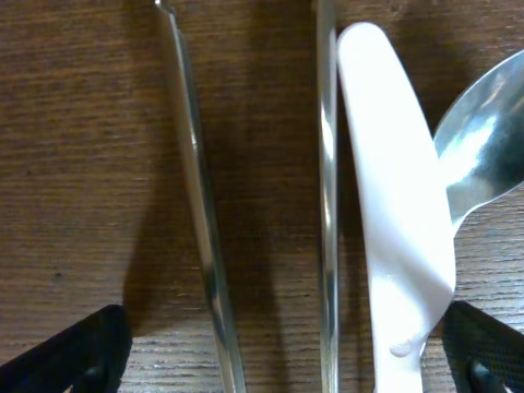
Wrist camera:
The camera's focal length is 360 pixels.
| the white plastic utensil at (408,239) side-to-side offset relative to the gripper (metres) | right by 0.030 |
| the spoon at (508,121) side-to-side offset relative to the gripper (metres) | right by 0.050 |
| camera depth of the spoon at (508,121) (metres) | 0.079 |
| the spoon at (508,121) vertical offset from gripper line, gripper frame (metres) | up by 0.053 |
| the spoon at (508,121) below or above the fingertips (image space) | above |
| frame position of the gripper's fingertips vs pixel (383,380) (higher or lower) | higher |
